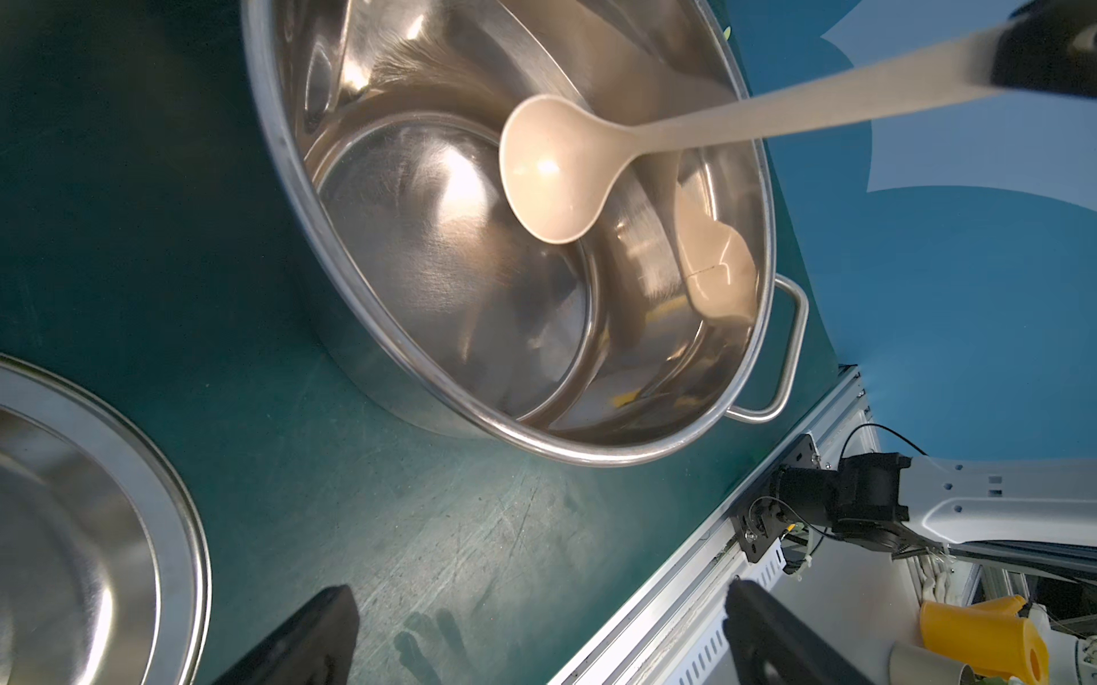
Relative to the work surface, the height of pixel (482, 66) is 52 millimeters.
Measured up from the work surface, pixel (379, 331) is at 176 millimeters.
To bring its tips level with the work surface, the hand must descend 198 millimeters.
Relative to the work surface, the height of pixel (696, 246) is 109 millimeters.
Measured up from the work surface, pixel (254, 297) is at 0 millimeters.
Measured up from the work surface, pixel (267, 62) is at 167 millimeters.
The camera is 284 millimeters above the work surface.
